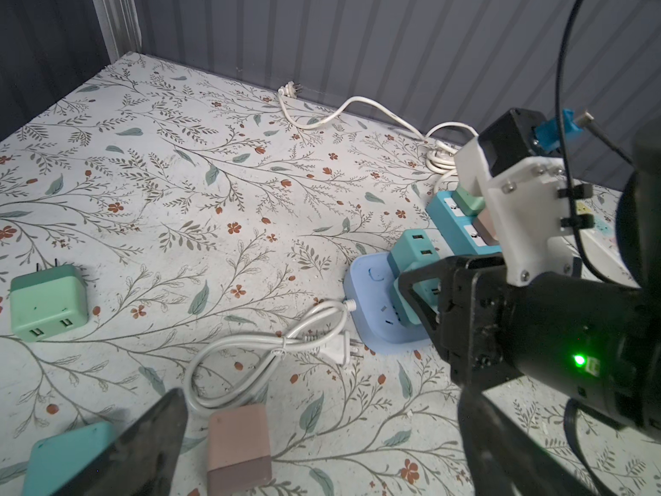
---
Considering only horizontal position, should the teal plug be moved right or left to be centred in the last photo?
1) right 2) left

1

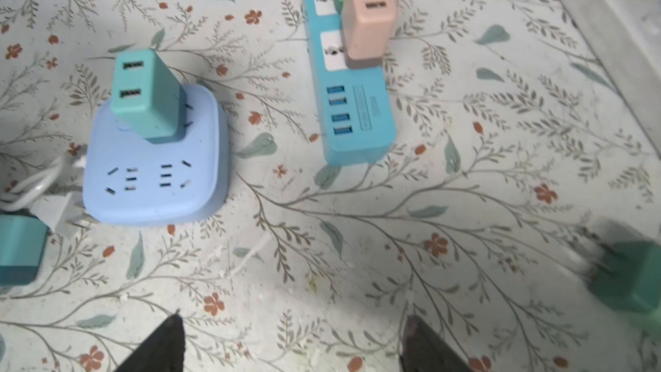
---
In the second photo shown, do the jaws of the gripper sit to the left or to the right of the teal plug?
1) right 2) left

1

